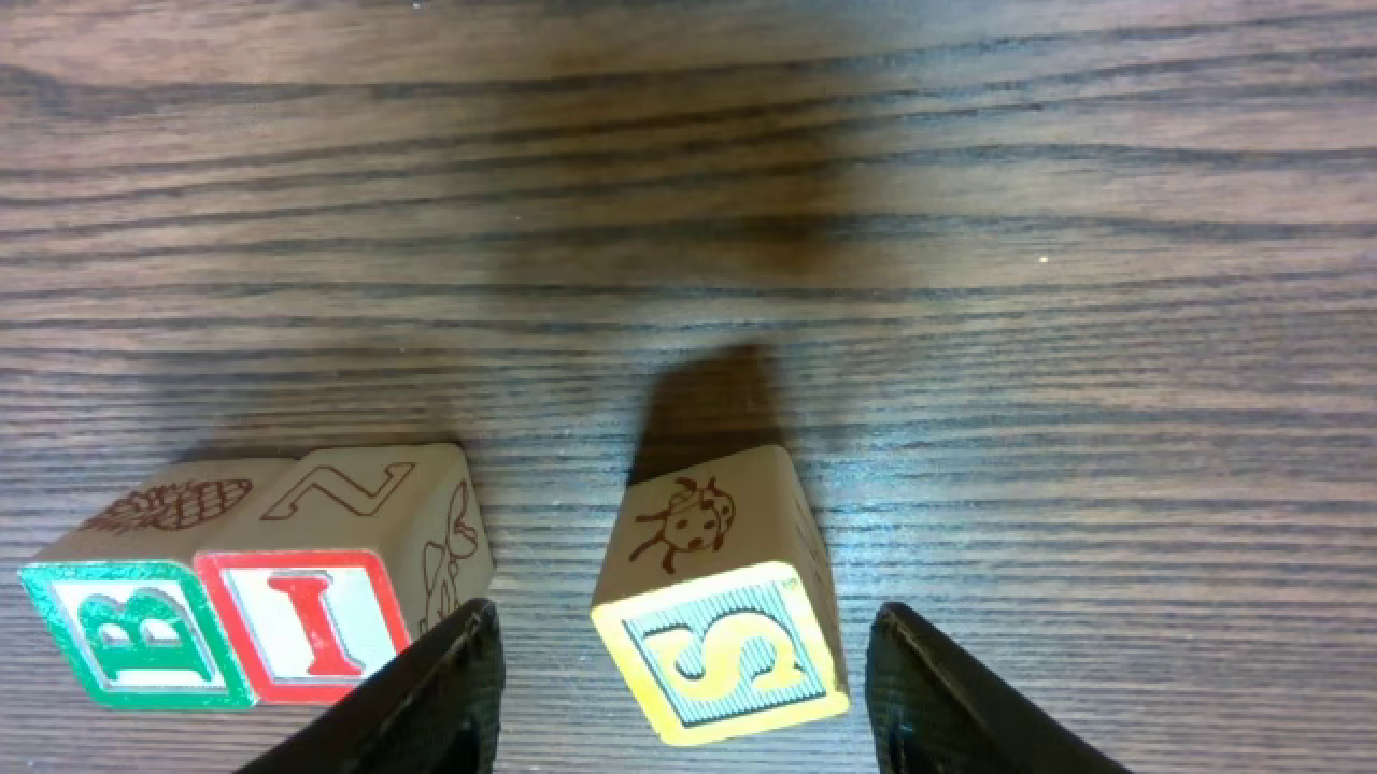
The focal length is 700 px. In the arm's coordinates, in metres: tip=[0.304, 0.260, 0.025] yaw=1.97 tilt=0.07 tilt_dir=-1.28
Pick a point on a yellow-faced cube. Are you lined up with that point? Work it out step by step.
Yellow-faced cube: at (715, 598)
Spot straight below the gripper: (681, 636)
Error right in the picture: about 0.005 m
Error up in the picture: about 0.007 m
Picture right, in the arm's axes = (cos(yaw), sin(yaw)) = (cos(1.97), sin(1.97)) = (-0.389, 0.921)
Picture up, in the arm's axes = (-sin(yaw), cos(yaw)) = (-0.921, -0.389)
Move = error right * picture right + error up * picture up = 0.005 * (-0.389, 0.921) + 0.007 * (-0.921, -0.389) = (-0.008, 0.002) m
Goal = tip + move = (0.304, 0.260) + (-0.008, 0.002) = (0.296, 0.262) m
Distance to move = sqrt((-0.008)^2 + 0.002^2) = 0.008 m
Lined up (within 0.02 m)? 0.008 < 0.02, so yes
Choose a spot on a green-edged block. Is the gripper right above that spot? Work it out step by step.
Green-edged block: at (125, 611)
Spot straight below the gripper: (681, 636)
Error right in the picture: about -0.085 m
Error up in the picture: about -0.004 m
Picture right, in the arm's axes = (cos(yaw), sin(yaw)) = (cos(1.97), sin(1.97)) = (-0.389, 0.921)
Picture up, in the arm's axes = (-sin(yaw), cos(yaw)) = (-0.921, -0.389)
Move = error right * picture right + error up * picture up = -0.085 * (-0.389, 0.921) + (-0.004) * (-0.921, -0.389) = (0.037, -0.077) m
Goal = tip + move = (0.304, 0.260) + (0.037, -0.077) = (0.341, 0.183) m
Distance to move = sqrt(0.037^2 + (-0.077)^2) = 0.085 m
Lined up (within 0.02 m)? 0.085 >= 0.02, so no
